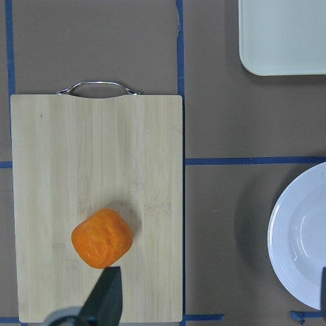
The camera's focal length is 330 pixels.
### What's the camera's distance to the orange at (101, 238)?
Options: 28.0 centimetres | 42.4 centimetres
42.4 centimetres

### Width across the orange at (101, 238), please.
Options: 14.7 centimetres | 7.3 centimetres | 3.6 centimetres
7.3 centimetres

